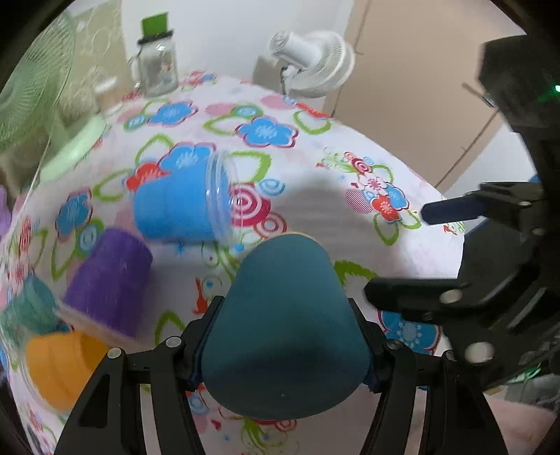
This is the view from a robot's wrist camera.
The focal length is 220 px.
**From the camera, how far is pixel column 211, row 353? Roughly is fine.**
about 7 centimeters

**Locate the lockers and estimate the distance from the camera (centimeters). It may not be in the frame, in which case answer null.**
null

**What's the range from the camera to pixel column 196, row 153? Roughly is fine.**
about 24 centimeters

